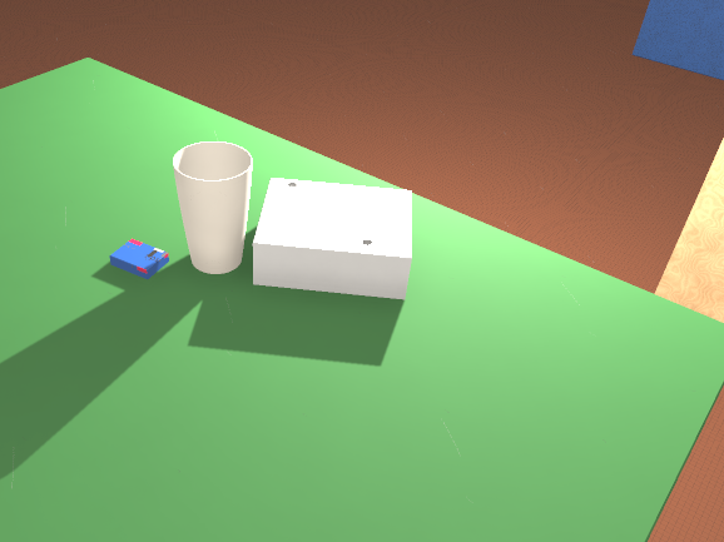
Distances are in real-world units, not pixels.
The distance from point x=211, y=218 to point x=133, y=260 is 124 mm.
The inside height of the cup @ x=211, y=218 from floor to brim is 139 mm.
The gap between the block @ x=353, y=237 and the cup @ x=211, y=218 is 14 mm.
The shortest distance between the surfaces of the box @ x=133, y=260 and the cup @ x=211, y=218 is 26 mm.
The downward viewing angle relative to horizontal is 37°.
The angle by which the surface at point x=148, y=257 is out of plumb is 89°.
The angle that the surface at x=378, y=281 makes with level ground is 90°.
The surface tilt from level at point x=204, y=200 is 85°.
